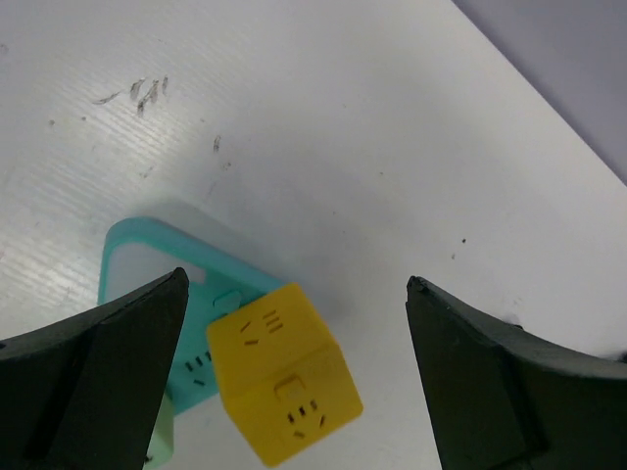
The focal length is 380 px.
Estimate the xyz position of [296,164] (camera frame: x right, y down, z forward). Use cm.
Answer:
(-1.0, -4.7, 25.1)

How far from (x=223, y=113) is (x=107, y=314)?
16.5 centimetres

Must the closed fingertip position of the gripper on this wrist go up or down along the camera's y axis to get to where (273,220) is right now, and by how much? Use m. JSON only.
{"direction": "up", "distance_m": 0.029}

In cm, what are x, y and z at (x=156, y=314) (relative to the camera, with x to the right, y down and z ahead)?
(-4.9, 2.4, 12.0)

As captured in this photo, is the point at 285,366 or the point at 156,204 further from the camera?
the point at 156,204

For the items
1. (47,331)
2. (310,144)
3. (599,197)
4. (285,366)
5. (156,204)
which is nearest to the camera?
(47,331)

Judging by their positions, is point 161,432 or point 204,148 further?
point 204,148

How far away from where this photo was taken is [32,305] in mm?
221

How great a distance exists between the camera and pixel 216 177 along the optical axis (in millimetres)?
238

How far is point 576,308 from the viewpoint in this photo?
0.349 metres

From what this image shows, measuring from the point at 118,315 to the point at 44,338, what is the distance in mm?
17

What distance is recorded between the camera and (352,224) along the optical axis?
0.885ft

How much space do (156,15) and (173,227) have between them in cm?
12.0

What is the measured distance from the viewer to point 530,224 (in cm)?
31.6

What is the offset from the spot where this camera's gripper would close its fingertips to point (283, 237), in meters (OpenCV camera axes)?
(-0.013, -0.018, 0.108)

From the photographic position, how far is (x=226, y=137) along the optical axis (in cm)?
23.6

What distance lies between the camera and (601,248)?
344 millimetres

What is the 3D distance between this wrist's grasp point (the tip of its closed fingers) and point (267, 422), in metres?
0.075

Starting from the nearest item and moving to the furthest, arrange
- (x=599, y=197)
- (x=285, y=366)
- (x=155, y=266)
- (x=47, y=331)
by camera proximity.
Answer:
(x=47, y=331) < (x=285, y=366) < (x=155, y=266) < (x=599, y=197)

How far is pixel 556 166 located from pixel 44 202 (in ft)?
1.211

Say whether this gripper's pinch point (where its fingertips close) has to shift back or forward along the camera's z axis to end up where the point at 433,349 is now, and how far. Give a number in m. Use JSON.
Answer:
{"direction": "back", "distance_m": 0.034}

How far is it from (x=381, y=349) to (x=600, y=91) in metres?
0.239

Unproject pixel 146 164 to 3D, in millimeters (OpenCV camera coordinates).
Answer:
(-98, -43, 225)

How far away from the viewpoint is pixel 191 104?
22.7 centimetres

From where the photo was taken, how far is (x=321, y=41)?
24.1cm

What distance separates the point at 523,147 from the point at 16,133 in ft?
1.117

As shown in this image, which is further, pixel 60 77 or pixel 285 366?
pixel 60 77
